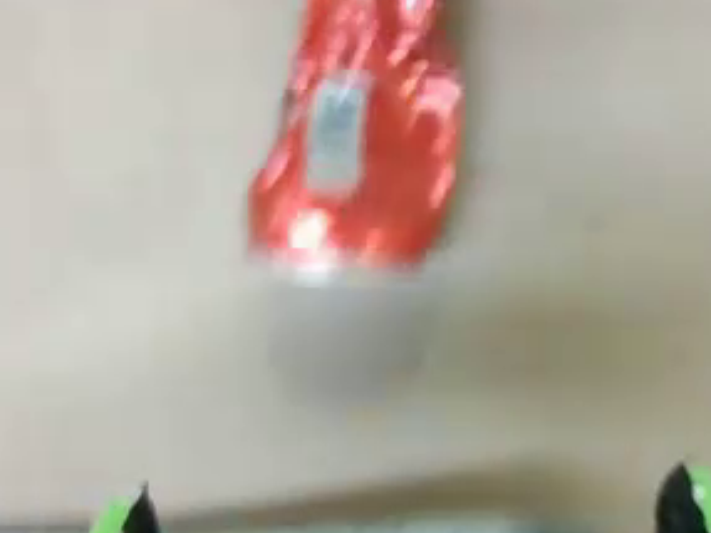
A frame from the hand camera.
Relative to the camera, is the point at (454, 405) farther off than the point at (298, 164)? Yep.
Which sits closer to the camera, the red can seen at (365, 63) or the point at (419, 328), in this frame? The red can seen at (365, 63).
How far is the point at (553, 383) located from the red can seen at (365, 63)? 11.5 cm.
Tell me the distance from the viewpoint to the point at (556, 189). 26.6 cm.
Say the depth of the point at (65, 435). 30.1 cm.
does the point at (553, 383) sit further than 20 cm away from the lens Yep.
